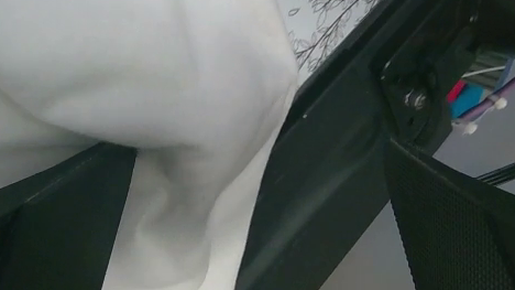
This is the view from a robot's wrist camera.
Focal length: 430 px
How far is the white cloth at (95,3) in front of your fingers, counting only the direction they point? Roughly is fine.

2 centimetres

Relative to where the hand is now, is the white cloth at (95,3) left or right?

left

